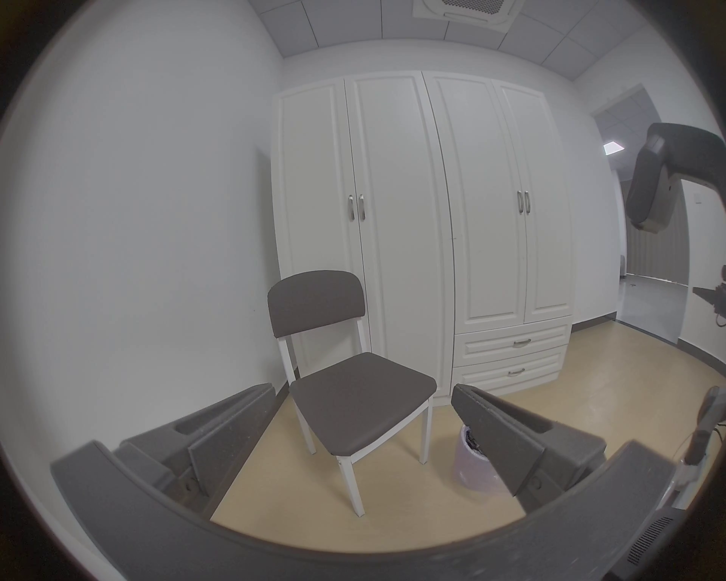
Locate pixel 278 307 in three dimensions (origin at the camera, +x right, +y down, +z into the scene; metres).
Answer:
(-0.278, 0.052, 0.618)

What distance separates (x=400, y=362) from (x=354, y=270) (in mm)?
491

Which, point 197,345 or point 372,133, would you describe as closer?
point 197,345

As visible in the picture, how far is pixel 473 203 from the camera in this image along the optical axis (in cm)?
75.1

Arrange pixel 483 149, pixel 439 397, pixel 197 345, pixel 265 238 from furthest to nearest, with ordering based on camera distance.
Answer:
pixel 265 238 → pixel 439 397 → pixel 483 149 → pixel 197 345

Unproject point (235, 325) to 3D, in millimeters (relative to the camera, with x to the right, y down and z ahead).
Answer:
(-602, 162, 822)

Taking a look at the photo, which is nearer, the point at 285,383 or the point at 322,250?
the point at 322,250

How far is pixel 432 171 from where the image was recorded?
2.436 ft

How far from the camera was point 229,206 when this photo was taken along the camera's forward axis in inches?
31.46

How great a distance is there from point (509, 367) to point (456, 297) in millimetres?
543

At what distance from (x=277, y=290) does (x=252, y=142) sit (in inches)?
41.20

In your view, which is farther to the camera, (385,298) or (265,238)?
(265,238)

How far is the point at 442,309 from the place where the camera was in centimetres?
85.0

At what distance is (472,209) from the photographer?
75.7 cm

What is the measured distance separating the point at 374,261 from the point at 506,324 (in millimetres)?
724

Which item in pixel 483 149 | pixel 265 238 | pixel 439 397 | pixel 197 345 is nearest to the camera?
pixel 197 345

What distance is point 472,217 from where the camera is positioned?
0.76 m

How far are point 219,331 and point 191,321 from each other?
0.503ft

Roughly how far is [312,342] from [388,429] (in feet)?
1.96

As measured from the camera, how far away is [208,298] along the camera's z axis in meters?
0.67

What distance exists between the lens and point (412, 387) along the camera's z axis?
0.56m

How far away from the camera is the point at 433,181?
0.75 metres

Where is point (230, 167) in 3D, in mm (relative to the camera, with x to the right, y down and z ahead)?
(-670, -628, 772)
